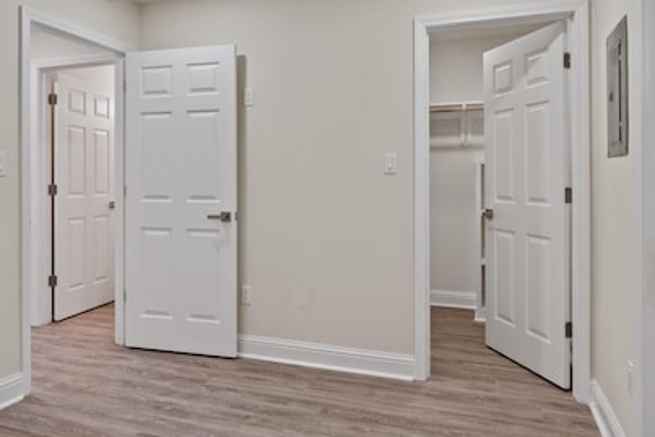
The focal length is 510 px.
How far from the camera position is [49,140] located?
417 centimetres

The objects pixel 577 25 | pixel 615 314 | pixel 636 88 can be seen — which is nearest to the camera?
pixel 636 88

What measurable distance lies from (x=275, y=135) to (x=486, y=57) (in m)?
1.56

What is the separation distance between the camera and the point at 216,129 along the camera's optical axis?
3302 mm

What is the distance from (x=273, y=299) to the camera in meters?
3.35

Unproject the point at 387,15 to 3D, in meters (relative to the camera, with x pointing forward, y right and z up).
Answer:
(3.05, 0.35, 1.22)

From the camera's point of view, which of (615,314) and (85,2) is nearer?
(615,314)

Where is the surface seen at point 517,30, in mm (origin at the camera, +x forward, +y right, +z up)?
(4256, 1559, 1560)

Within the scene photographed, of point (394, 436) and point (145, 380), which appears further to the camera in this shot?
point (145, 380)

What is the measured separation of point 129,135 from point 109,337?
1522 millimetres

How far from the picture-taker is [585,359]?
9.17 ft

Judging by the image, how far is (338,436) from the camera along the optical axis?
2.36 meters

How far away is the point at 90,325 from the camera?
13.5 ft

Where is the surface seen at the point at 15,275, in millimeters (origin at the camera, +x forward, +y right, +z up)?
(2702, -1684, -304)

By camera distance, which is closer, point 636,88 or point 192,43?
point 636,88

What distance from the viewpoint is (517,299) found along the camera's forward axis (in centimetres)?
333

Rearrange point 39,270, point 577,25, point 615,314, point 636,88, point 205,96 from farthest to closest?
point 39,270 > point 205,96 > point 577,25 > point 615,314 > point 636,88

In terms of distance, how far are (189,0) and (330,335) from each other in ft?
8.05

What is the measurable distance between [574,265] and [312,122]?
1.70 meters

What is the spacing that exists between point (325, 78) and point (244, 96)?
57 centimetres

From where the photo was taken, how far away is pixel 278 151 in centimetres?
330

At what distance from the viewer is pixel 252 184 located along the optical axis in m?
3.37

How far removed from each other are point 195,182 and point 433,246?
2.51m
